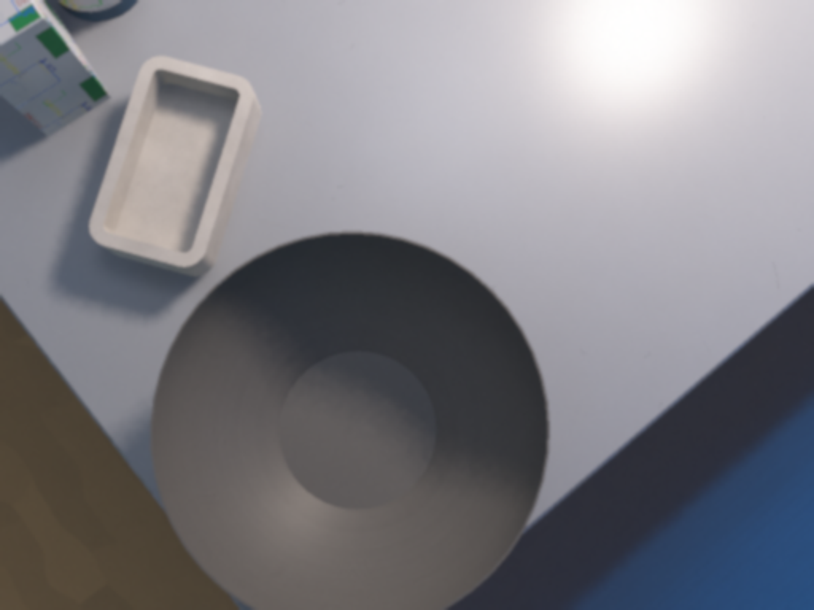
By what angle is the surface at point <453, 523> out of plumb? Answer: Approximately 45 deg
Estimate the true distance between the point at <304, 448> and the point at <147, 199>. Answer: Approximately 17.8cm
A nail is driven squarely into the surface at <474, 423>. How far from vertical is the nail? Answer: Approximately 41 deg
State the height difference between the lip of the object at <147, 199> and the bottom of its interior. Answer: Approximately 2.3cm
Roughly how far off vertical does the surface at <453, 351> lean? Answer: Approximately 48 deg
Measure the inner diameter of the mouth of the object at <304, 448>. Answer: Approximately 20.2cm
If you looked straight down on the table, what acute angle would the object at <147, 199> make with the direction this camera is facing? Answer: Approximately 17 deg
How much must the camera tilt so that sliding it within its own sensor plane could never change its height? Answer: Approximately 9 deg
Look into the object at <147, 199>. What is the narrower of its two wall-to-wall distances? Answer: Approximately 5.4cm
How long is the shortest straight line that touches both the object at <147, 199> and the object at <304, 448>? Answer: Approximately 4.3cm
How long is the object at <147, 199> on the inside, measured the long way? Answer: Approximately 10.3cm
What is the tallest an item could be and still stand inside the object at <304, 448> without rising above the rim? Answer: Approximately 7.3cm
